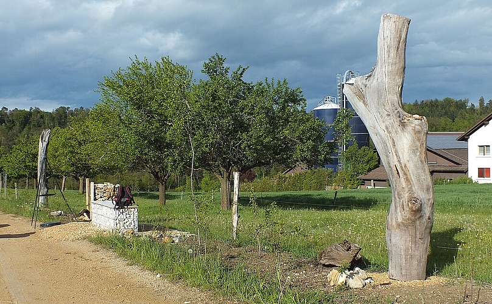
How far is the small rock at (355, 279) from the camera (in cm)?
664.1
